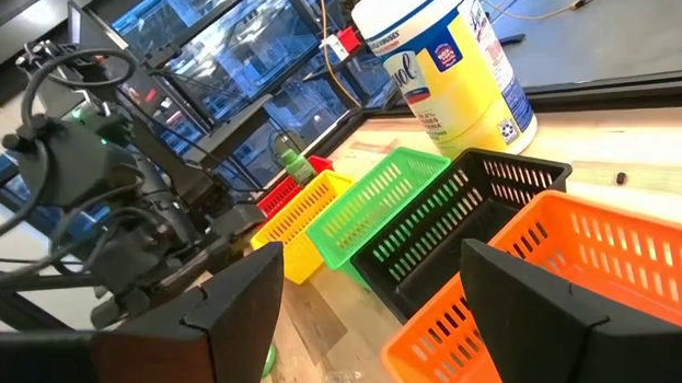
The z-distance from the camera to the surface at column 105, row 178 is 11.0 inches.
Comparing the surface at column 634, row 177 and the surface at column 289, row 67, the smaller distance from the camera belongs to the surface at column 634, row 177.
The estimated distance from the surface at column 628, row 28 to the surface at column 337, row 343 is 99.1 inches.
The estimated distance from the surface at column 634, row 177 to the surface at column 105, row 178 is 16.0 inches.
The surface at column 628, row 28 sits 76.8 inches from the camera.
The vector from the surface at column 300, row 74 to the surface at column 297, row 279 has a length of 127.9 inches.
